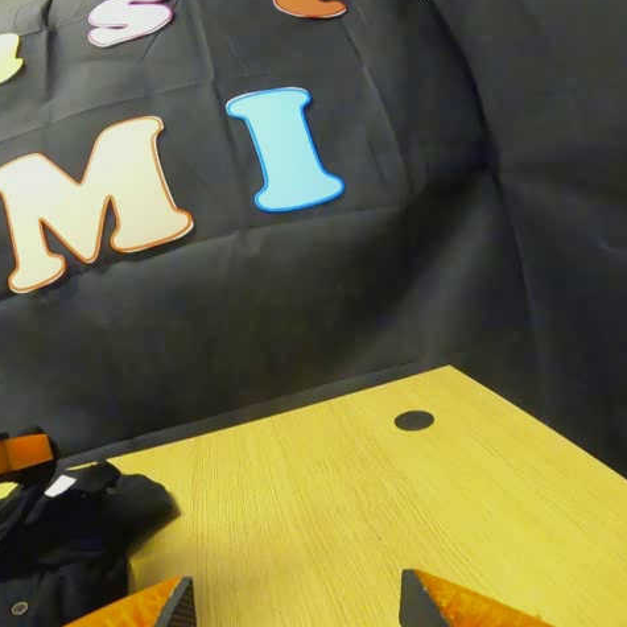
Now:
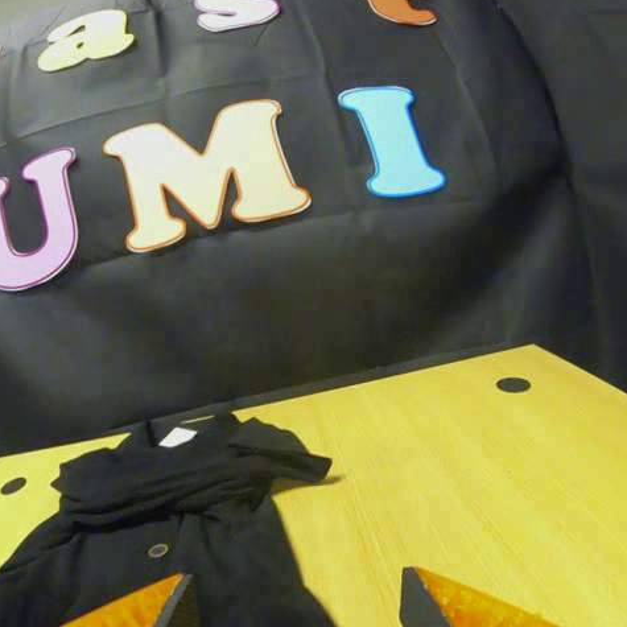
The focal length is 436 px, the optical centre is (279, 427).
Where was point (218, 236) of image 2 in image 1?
[100, 270]
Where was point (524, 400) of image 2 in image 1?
[425, 438]
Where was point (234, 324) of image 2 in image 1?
[121, 362]
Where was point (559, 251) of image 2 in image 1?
[484, 255]
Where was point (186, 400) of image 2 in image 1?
[86, 441]
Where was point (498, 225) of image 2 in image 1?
[410, 231]
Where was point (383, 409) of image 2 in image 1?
[259, 457]
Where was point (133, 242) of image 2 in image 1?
[16, 282]
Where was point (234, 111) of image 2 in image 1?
[114, 132]
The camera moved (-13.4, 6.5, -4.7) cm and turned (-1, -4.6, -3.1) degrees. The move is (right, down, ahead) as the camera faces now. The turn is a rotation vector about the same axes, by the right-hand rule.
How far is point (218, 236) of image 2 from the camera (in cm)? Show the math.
Match in image 1: (100, 270)
Lens distortion: too large to triangulate
Depth by eye ≈ 75.6 cm
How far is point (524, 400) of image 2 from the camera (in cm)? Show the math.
Match in image 1: (425, 438)
Lens distortion: too large to triangulate
Depth by eye ≈ 55.0 cm
